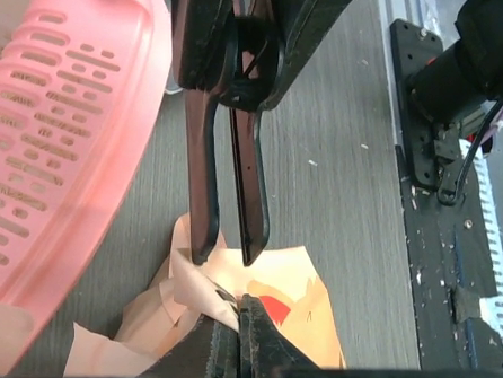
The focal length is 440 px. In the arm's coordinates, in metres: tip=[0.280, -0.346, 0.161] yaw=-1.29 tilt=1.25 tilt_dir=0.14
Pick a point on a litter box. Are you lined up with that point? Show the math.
Litter box: at (3, 219)
Spot straight below the gripper: (149, 354)
Error right in the picture: about -0.080 m
Error up in the picture: about 0.039 m
Picture right, in the arm's axes = (cos(yaw), sin(yaw)) = (cos(-1.29), sin(-1.29)) = (0.277, -0.961)
Picture up, in the arm's axes = (-sin(yaw), cos(yaw)) = (0.961, 0.277)
Move = error right * picture right + error up * picture up = -0.080 * (0.277, -0.961) + 0.039 * (0.961, 0.277) = (0.015, 0.088) m
Goal = tip + move = (0.280, -0.346) + (0.015, 0.088) = (0.295, -0.258) m
Length of the move = sqrt(0.015^2 + 0.088^2) = 0.089 m
Lined up (within 0.02 m)? 0.089 >= 0.02, so no
